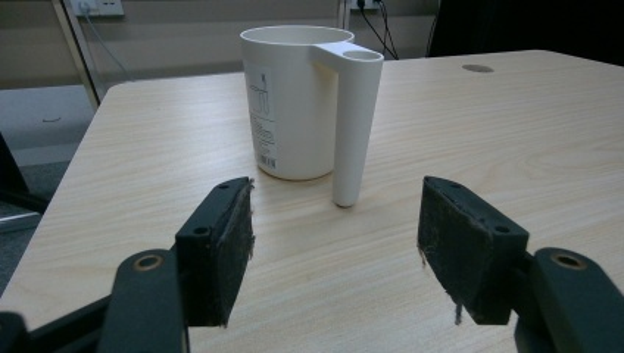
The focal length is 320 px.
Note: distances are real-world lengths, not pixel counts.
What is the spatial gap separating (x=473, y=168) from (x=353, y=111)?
14.5 centimetres

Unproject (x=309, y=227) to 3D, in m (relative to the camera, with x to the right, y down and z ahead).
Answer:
(-0.002, 0.032, 0.200)

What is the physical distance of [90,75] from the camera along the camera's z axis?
140.0 centimetres

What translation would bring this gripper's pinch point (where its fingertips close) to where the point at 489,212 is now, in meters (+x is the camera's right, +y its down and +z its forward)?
(0.033, 0.001, -0.036)

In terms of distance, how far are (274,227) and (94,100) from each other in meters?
1.637

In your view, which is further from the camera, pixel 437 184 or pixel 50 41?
pixel 50 41

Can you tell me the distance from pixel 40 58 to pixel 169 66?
49.6cm

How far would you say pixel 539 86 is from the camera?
45.3cm

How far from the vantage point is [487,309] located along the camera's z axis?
0.073 m

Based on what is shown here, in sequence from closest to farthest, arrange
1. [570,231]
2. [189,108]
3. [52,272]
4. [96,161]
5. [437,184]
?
1. [437,184]
2. [52,272]
3. [570,231]
4. [96,161]
5. [189,108]

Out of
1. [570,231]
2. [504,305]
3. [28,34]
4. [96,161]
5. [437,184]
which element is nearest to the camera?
[504,305]

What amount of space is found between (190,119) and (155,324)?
312 millimetres

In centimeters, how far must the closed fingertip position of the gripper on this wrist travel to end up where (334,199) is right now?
10.2

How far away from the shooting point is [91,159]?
265 mm

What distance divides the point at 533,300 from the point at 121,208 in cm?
22.8

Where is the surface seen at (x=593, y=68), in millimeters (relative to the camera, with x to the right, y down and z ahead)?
(474, -182, 534)

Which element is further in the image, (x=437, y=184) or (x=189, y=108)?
(x=189, y=108)

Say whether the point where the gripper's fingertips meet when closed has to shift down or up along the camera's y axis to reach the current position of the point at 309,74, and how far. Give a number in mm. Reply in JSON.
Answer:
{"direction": "up", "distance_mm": 69}

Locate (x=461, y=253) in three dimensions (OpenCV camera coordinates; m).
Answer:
(0.037, 0.019, 0.079)

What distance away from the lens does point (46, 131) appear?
1764 millimetres

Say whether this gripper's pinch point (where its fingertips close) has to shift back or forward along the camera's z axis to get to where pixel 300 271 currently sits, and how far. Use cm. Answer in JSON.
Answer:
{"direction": "forward", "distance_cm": 5.8}

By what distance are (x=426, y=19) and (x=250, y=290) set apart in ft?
6.071

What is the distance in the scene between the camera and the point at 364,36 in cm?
162.2

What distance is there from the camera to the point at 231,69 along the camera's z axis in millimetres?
1565

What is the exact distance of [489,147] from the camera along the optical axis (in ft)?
0.960

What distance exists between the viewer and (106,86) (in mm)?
1449

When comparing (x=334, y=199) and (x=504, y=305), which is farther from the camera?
(x=334, y=199)
